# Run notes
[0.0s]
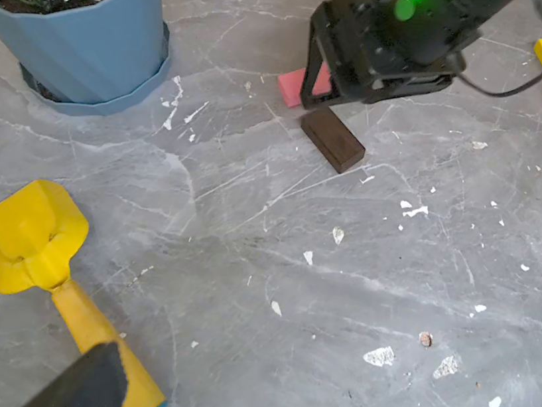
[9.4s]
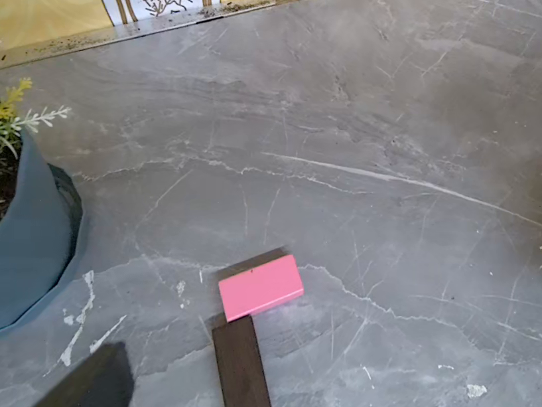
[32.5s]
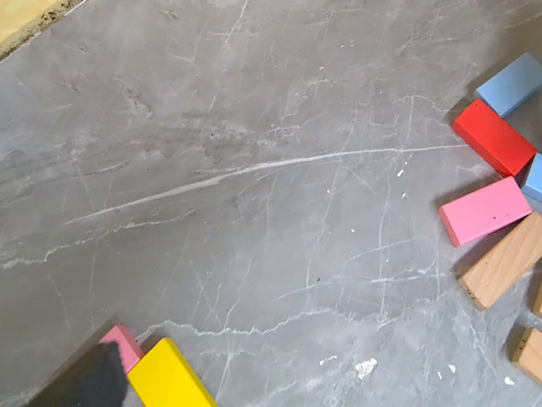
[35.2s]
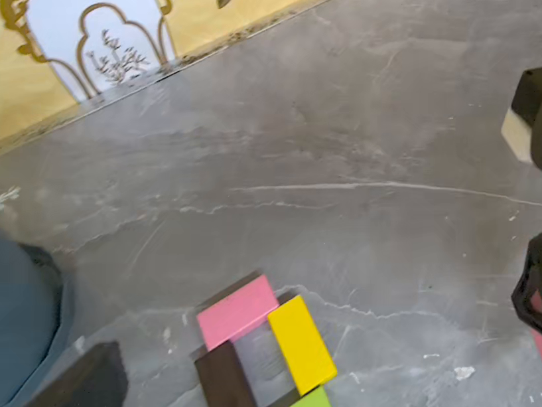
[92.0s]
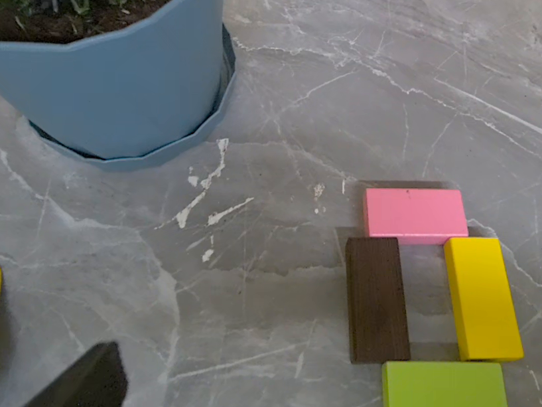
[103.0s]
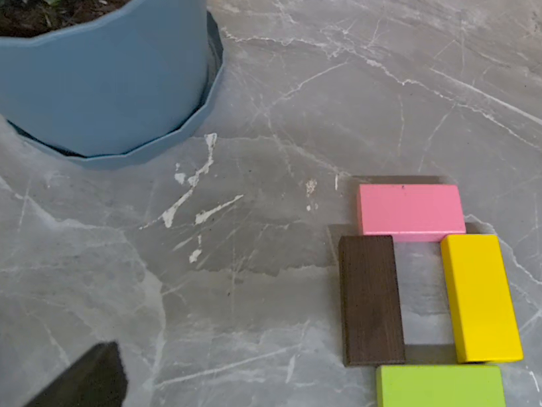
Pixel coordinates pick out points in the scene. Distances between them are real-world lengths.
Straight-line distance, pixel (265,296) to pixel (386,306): 6.5 centimetres.
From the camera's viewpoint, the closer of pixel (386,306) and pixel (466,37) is pixel (386,306).
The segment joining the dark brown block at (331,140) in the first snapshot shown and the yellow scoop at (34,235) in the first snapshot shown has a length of 23.4 centimetres.
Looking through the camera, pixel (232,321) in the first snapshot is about 34.7 centimetres away.
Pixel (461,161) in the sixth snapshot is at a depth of 27.8 centimetres.
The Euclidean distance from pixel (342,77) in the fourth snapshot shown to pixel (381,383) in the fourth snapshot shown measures 29.0 centimetres.
